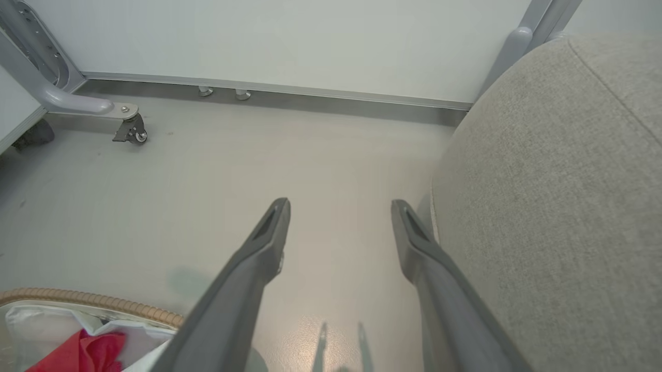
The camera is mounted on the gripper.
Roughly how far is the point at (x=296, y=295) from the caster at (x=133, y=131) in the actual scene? It's about 19.1 inches.
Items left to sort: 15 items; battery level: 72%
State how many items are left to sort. 15 items
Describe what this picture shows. Two dark gripper fingers point out over a pale, shiny floor, with a rounded grey fabric piece on the right, a white panel on a wheeled metal frame behind, and a basket holding red and white material at the lower left.
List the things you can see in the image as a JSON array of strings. ["gripper fingers", "floor", "grey fabric-covered object", "white panel", "metal frame", "caster wheel", "basket with a white lining", "red cloth-like item"]
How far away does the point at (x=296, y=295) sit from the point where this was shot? It's about 15.1 inches away.
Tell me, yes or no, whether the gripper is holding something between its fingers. No, there is nothing held between the gripper's fingers.
